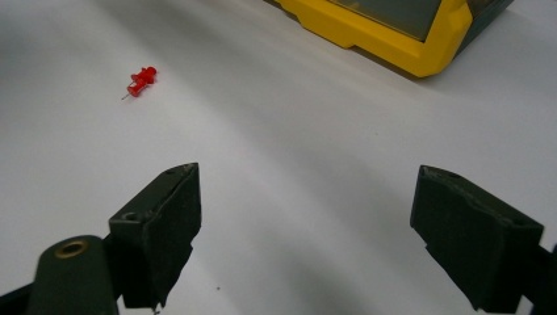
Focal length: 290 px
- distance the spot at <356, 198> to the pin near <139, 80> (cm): 19.1
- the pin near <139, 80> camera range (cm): 23.1
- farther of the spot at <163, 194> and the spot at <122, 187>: spot at <122, 187>
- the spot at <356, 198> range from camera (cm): 16.4
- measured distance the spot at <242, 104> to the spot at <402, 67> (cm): 12.3
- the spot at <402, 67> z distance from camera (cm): 21.3
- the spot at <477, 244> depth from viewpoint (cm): 6.8
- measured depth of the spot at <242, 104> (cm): 21.3
